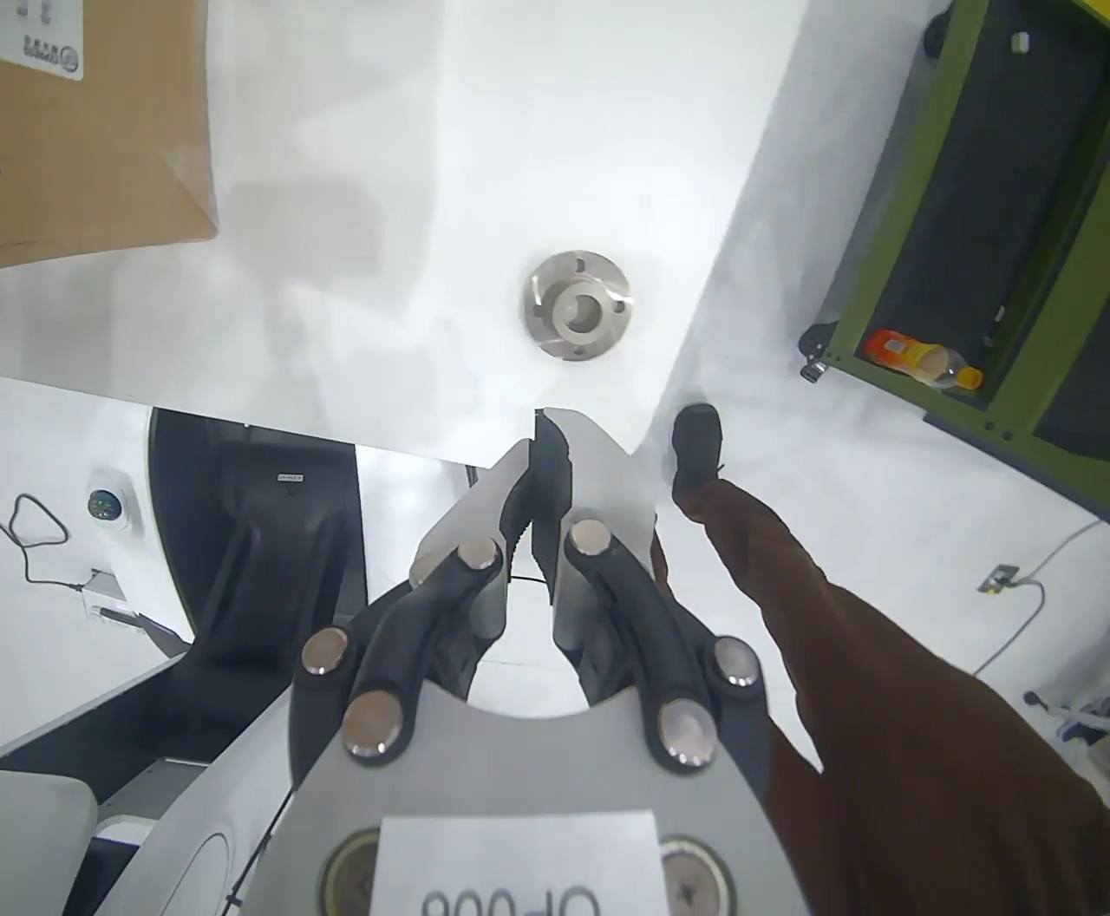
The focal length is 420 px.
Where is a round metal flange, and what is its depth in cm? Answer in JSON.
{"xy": [576, 297], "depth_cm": 20.4}
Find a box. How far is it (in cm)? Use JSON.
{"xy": [106, 160], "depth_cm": 13.3}
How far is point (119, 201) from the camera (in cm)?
14.3
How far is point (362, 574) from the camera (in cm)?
72.3
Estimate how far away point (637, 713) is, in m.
0.060
